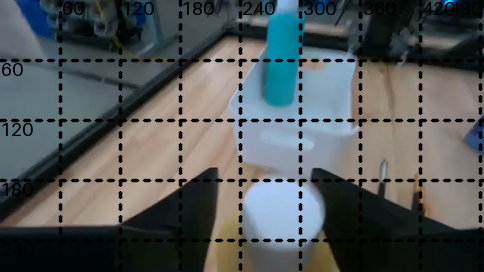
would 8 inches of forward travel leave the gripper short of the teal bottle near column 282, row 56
yes
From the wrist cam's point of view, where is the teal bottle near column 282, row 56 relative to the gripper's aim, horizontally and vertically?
right 1.7 inches, up 1.8 inches
